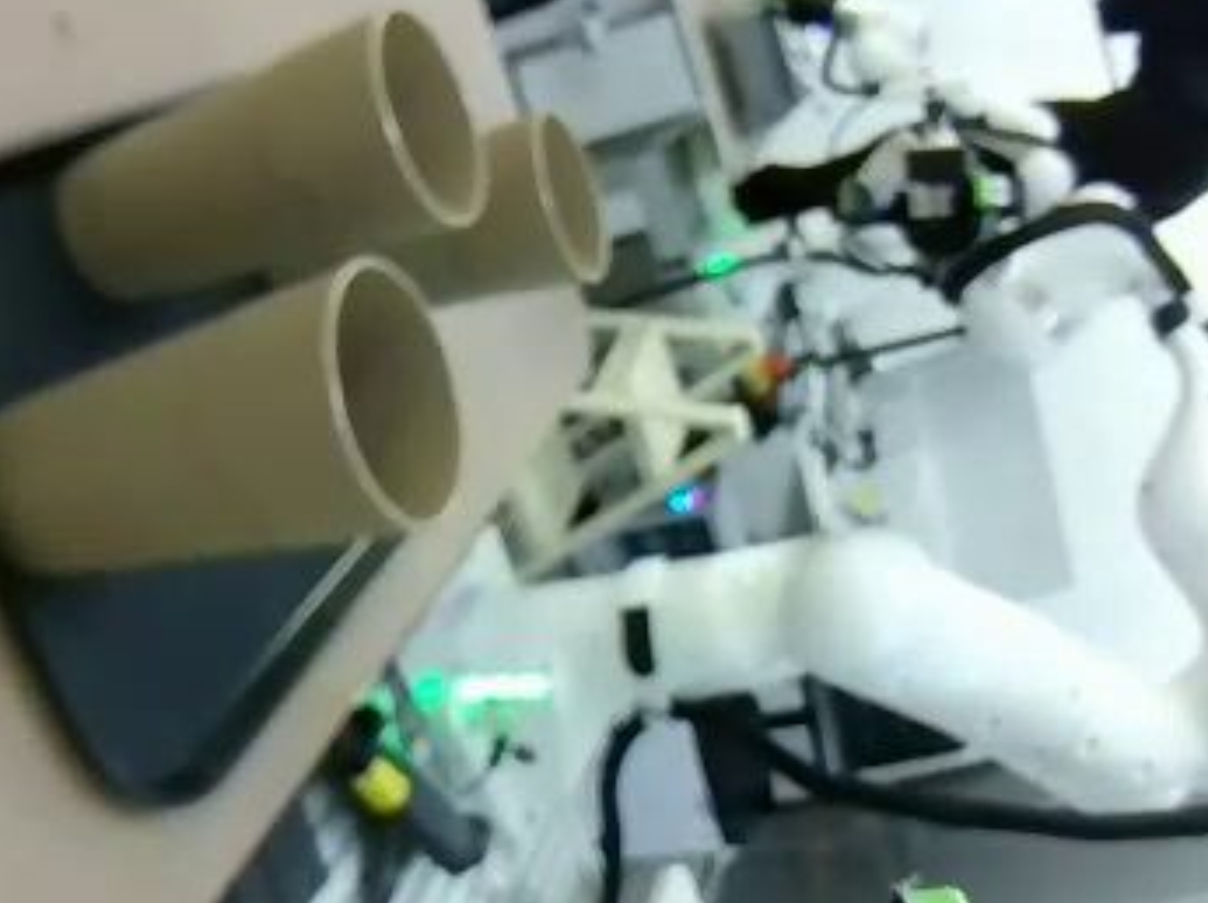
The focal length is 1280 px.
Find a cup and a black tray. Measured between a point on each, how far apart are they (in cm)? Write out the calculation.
Cup: at (288, 425), depth: about 36.1 cm
Black tray: at (166, 666), depth: about 51.0 cm
Offset in the image plane: about 11.5 cm
Depth offset = 51.0 - 36.1 = 14.9 cm
Total distance = sqrt(offset in the image plane^2 + depth offset^2) = sqrt(11.5^2 + 14.9^2) = 18.8 cm
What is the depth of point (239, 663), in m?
0.557
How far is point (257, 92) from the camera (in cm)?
44.8
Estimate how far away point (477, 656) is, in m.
1.034
